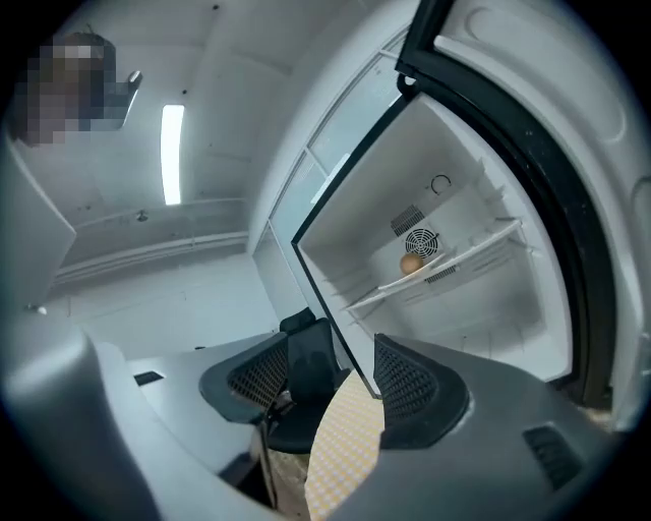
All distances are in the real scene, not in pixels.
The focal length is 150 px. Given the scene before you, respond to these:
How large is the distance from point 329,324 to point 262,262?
183.9cm

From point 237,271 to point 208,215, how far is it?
1.239 metres

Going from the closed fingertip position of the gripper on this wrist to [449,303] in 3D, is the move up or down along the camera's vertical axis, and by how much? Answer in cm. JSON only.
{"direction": "down", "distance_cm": 5.5}

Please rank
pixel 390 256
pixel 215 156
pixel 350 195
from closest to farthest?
1. pixel 350 195
2. pixel 390 256
3. pixel 215 156

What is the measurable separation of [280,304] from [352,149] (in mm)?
2272

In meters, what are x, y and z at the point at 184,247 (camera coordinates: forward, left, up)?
(1.999, 2.349, 0.231)

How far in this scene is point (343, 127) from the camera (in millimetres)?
1014

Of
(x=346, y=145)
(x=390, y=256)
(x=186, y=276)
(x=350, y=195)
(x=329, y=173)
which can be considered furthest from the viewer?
(x=186, y=276)

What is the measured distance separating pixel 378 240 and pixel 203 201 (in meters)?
2.700

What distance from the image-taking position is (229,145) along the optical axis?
1.825 m

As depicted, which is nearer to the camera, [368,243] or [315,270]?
[315,270]

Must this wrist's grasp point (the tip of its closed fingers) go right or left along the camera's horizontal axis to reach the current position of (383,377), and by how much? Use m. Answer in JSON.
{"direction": "right", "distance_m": 0.044}

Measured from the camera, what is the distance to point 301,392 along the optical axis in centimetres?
95.8

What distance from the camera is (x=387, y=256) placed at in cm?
43.1

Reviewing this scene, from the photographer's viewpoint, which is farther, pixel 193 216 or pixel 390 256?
pixel 193 216

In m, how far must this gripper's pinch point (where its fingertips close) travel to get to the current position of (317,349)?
1.149

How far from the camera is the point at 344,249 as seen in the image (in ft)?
1.465

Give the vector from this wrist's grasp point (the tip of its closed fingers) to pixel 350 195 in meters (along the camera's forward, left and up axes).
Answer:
(0.167, -0.051, 0.177)

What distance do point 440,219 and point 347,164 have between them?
25.4cm

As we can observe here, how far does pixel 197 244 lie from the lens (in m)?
2.156

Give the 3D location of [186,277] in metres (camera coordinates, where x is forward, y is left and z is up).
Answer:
(2.070, 2.379, -0.264)

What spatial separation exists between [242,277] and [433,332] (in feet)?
9.649

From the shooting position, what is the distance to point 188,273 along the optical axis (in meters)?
2.118

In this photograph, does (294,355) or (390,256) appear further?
(294,355)

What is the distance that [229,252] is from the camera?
270.5cm

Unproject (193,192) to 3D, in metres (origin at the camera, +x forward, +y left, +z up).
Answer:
(2.101, 2.377, 1.233)

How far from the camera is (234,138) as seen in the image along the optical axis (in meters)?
1.784
